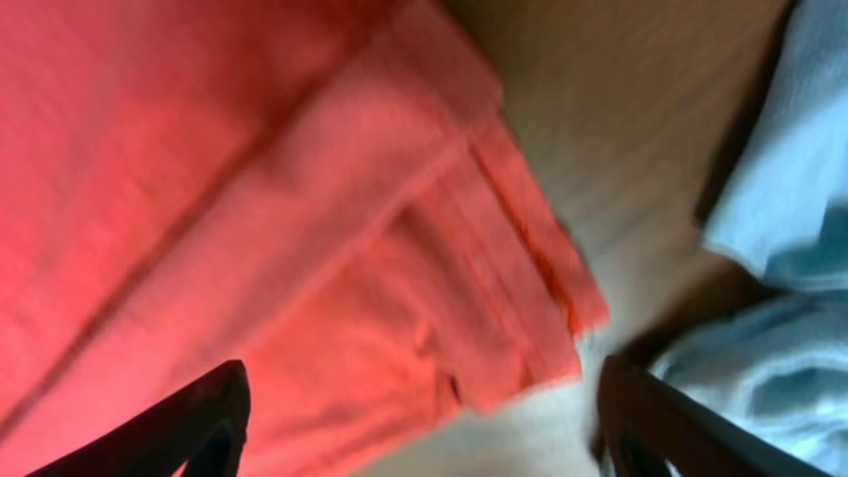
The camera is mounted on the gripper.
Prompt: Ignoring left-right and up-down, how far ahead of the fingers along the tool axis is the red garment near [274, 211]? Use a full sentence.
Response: The red garment near [274, 211] lies ahead of the gripper tips, along the gripper axis, by 6.4cm.

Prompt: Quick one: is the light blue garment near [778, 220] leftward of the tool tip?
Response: No.

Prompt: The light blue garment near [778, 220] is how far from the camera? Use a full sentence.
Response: The light blue garment near [778, 220] appears at a camera distance of 13.8cm.

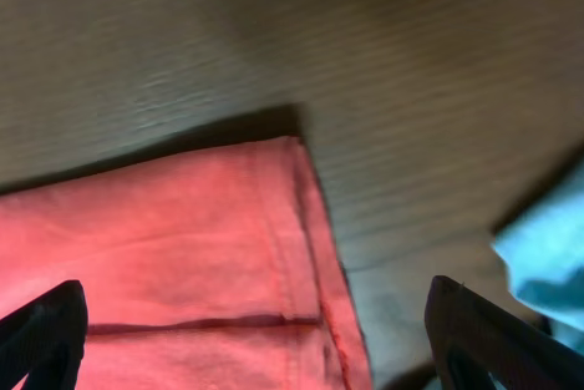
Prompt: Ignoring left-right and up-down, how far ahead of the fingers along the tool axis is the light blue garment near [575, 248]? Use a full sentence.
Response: The light blue garment near [575, 248] lies ahead of the gripper tips, along the gripper axis, by 7.4cm.

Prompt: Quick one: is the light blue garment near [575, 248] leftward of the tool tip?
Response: No.

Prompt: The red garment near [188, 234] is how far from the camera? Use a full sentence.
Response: The red garment near [188, 234] appears at a camera distance of 19.6cm.

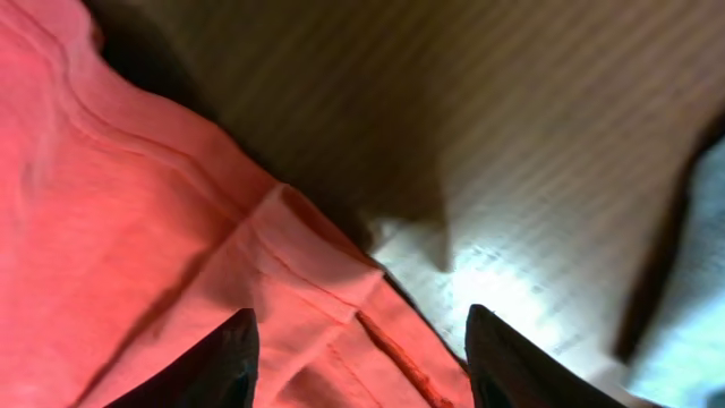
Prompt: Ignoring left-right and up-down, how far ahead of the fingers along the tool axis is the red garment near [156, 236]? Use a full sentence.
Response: The red garment lies ahead of the gripper tips, along the gripper axis, by 2.2cm.

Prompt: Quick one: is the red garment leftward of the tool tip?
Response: Yes.

